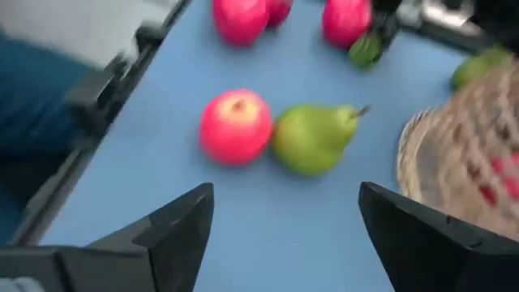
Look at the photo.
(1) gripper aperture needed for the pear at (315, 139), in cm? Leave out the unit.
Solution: 7.2
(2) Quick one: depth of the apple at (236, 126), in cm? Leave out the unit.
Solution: 24.0
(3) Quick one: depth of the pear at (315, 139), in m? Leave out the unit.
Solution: 0.244
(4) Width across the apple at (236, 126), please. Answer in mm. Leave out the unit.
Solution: 70
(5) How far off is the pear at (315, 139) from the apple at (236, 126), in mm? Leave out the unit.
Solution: 73
